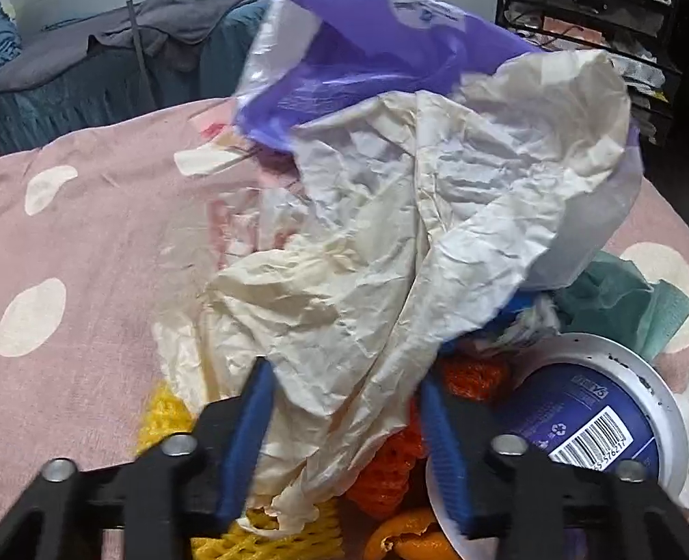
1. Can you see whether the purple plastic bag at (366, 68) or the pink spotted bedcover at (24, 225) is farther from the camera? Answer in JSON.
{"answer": "pink spotted bedcover"}
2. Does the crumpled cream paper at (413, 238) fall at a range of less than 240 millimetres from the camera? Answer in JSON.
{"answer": true}
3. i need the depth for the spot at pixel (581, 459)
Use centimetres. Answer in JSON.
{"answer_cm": 9.9}
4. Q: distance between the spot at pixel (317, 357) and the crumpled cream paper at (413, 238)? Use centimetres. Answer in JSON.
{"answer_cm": 4.1}
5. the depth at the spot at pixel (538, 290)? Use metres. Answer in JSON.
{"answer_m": 0.117}
